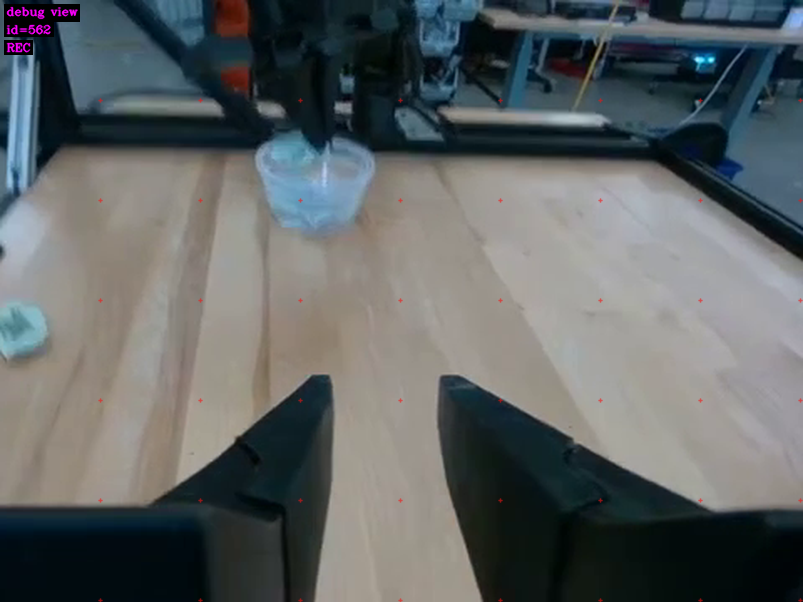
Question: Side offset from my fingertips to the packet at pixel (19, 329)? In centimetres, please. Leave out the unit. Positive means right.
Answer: -21.2

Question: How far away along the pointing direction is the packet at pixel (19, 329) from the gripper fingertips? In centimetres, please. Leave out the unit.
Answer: 22.3

